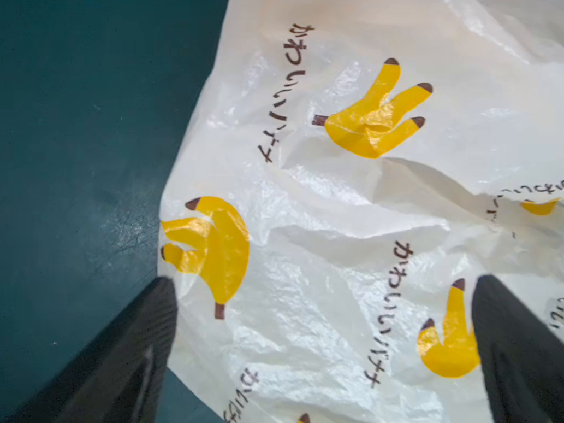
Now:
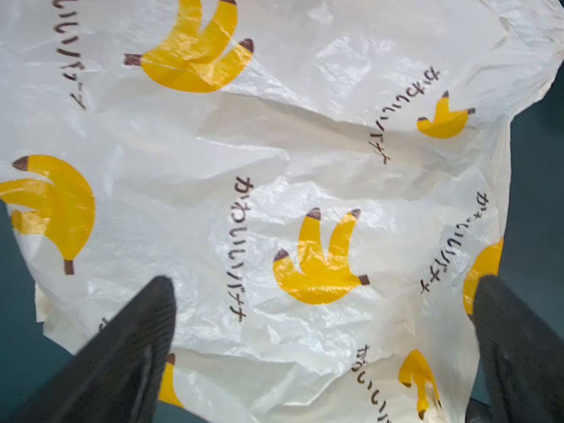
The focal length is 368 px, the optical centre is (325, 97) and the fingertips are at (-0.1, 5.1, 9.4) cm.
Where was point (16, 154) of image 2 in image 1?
[191, 195]
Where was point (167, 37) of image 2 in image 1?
[354, 104]
